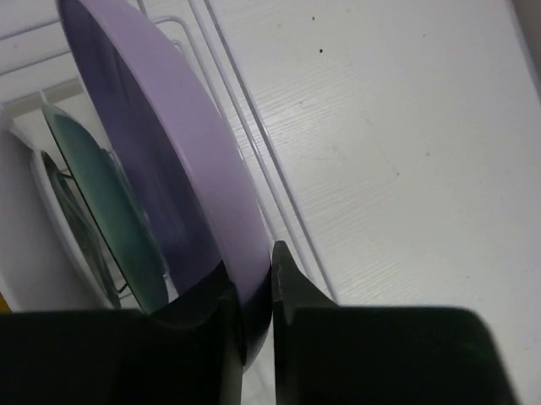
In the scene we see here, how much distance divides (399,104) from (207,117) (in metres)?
0.270

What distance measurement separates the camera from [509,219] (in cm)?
33.9

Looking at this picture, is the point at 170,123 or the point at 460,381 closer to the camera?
the point at 460,381

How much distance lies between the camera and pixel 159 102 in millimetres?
85

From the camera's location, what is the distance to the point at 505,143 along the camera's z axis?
335mm

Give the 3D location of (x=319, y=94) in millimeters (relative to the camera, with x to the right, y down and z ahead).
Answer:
(43, -100, 302)

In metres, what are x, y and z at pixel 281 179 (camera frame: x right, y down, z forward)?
(0.009, -0.023, 0.298)

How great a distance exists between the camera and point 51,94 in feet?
0.869

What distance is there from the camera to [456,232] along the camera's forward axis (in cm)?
32.9

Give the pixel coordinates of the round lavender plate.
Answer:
(169, 143)

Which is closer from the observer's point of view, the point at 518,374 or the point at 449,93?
the point at 518,374

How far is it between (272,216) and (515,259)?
25.9 cm

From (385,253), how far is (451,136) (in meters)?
0.133

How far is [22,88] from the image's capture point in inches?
10.28

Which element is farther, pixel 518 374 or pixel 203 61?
pixel 203 61

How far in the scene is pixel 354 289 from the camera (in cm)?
31.3

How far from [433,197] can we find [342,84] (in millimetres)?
139

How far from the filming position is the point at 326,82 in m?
0.303
